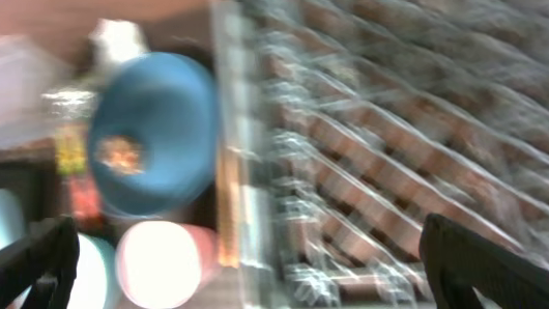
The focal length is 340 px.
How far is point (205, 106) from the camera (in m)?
0.432
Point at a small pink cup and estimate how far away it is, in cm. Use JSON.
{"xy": [167, 265], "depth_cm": 31.7}
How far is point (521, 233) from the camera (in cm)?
28.4
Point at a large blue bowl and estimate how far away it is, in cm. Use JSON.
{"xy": [157, 110], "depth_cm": 45.7}
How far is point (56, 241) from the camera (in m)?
0.085
